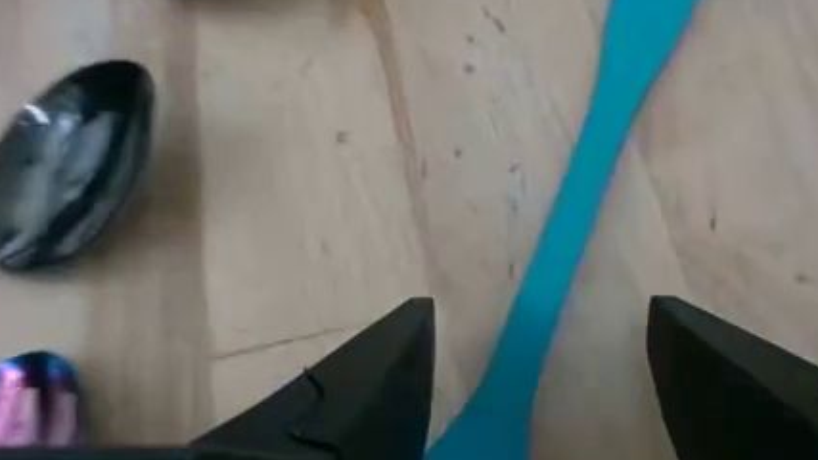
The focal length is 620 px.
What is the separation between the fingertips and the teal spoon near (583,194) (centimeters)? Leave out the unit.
3.0
